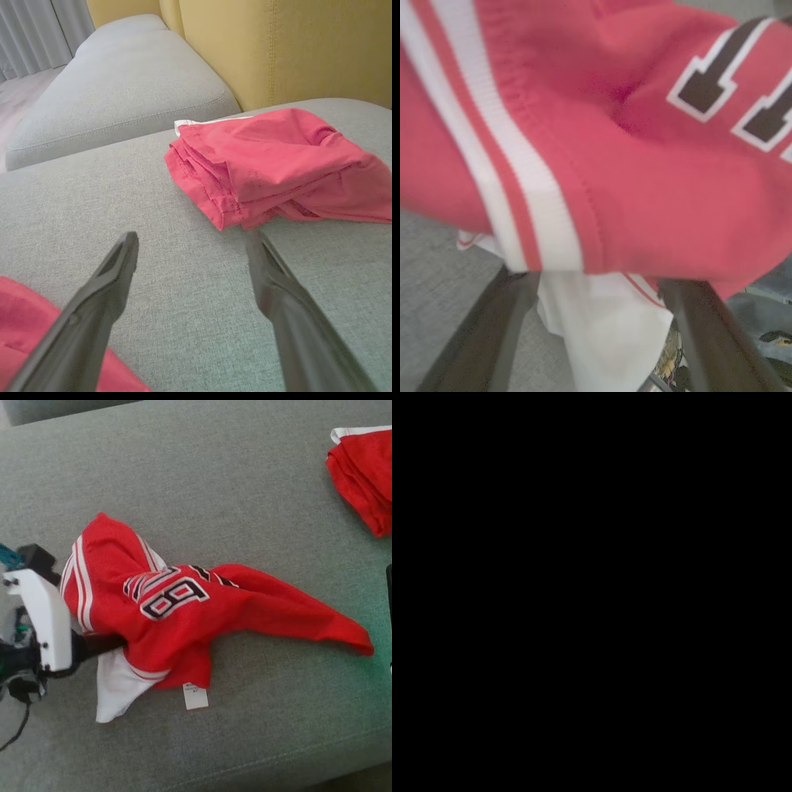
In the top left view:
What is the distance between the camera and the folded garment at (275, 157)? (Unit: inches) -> The depth is 7.6 in.
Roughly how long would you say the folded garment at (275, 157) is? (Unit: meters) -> Looks like 0.167 m.
